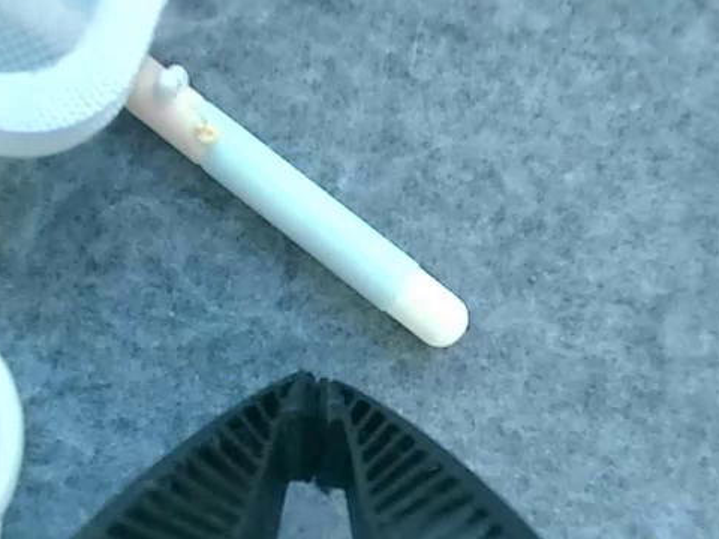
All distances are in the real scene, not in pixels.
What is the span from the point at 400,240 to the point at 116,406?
66 mm

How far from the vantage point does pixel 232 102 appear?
142mm

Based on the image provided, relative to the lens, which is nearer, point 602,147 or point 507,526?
point 507,526

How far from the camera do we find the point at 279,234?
5.55 inches

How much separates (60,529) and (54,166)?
0.073 metres

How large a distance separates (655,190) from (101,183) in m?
0.116

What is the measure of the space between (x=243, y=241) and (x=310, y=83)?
0.036 metres

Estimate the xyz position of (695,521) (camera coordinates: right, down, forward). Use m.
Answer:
(0.065, 0.049, 0.132)

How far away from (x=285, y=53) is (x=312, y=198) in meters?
0.034

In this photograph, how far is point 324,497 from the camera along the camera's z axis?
0.133m

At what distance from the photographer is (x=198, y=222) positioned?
141mm

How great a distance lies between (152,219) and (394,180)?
5.1 centimetres

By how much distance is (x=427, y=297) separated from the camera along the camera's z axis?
130 mm

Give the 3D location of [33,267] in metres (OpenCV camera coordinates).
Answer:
(-0.067, 0.000, 0.139)

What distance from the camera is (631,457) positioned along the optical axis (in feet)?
0.438

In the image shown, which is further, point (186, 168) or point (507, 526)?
point (186, 168)

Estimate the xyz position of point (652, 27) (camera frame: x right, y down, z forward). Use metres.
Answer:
(0.064, -0.053, 0.147)

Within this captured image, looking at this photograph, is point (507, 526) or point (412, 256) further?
point (412, 256)

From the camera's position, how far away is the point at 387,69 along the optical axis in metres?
0.143

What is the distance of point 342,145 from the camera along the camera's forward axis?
14.0cm

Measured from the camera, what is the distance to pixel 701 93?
14.4 cm
